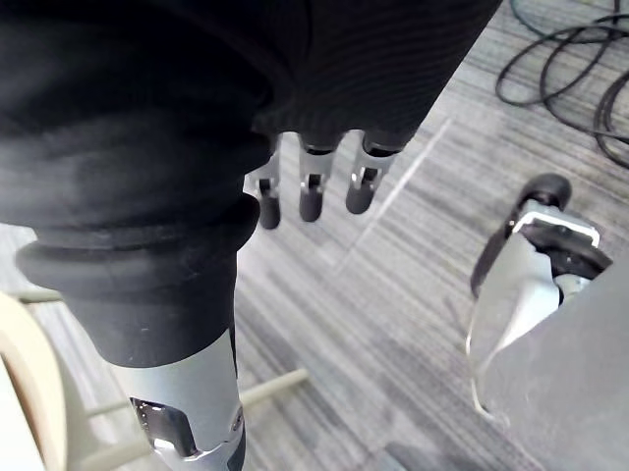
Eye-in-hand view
Query: Which is nearest the camera out of the spot at pixel (335, 358) and the spot at pixel (541, 102)?
Result: spot at pixel (541, 102)
Query: Which is nearest the camera out of the spot at pixel (304, 299) and the spot at pixel (613, 445)?
Result: spot at pixel (613, 445)
Query: Which is nearest the camera out of the spot at pixel (423, 105) and the spot at pixel (260, 393)?
Result: spot at pixel (423, 105)
Query: i need the depth for the spot at pixel (409, 278)
[centimeters] Leave out the unit.
Result: 52.1
Query: How far apart are the spot at pixel (541, 102) and the spot at pixel (304, 299) in real space, point to point, in centimeters? Leave out the unit.
Result: 51.9
Query: I want to know how far the spot at pixel (260, 393) is from the spot at pixel (613, 445). [centimeters] Leave out the unit.
Result: 48.3
Query: I'm wondering how far the spot at pixel (423, 105) is from the spot at pixel (409, 278). [centimeters] Leave out the unit.
Result: 46.6
